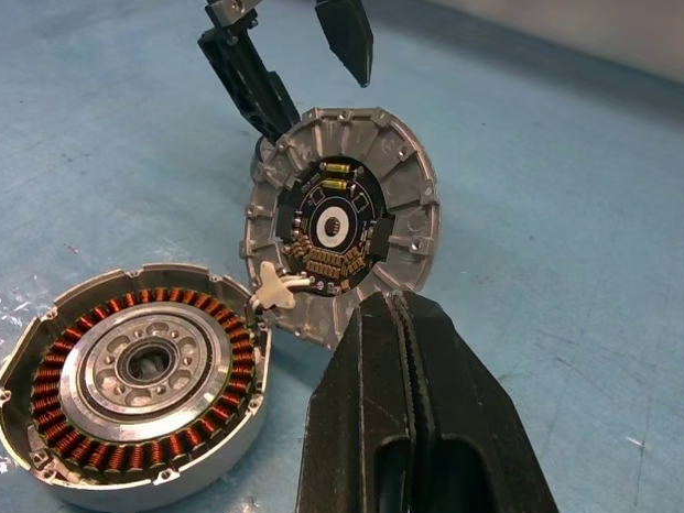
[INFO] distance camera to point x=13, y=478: 16.2cm
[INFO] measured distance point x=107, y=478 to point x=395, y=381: 12.5cm
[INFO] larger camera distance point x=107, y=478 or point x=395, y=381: Point x=107, y=478
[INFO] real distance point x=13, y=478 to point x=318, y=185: 16.1cm
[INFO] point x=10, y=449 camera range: 13.4cm
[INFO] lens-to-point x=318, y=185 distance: 17.8cm
